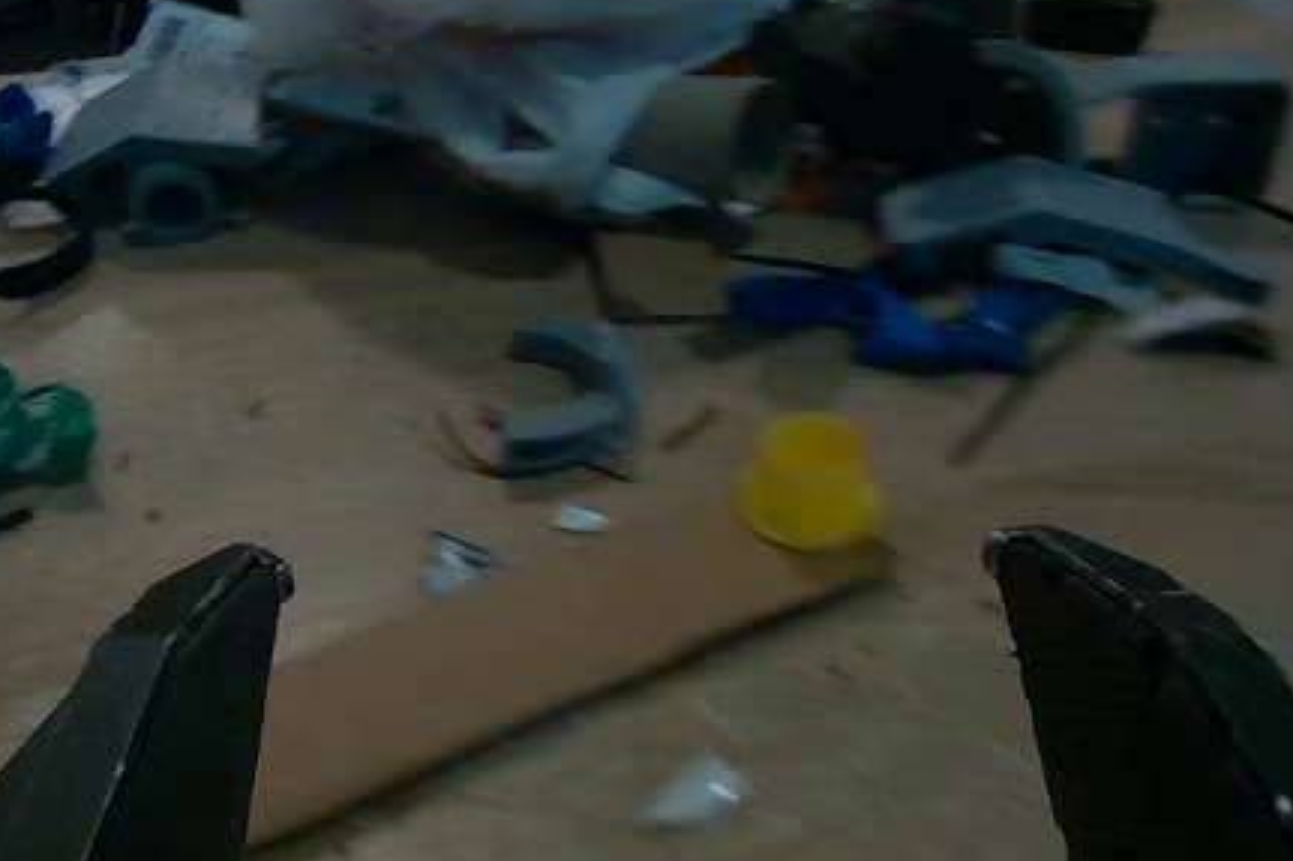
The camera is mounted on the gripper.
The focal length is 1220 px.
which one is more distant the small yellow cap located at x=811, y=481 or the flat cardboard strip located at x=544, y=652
the small yellow cap

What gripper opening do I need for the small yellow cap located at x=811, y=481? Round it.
3 centimeters

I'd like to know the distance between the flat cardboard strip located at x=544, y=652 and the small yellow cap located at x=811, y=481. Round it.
8 centimeters

